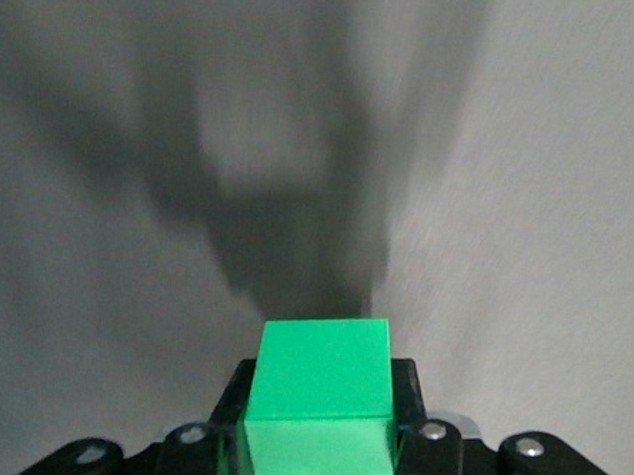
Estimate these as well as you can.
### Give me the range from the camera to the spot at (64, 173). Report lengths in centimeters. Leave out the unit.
16.2

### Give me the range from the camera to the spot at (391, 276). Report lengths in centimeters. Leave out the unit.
17.9

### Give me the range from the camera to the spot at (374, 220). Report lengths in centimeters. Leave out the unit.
16.7

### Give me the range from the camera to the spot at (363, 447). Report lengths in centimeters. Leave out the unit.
12.8

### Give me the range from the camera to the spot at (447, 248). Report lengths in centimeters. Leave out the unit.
17.2

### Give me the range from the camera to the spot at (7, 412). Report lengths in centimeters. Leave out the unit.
21.9

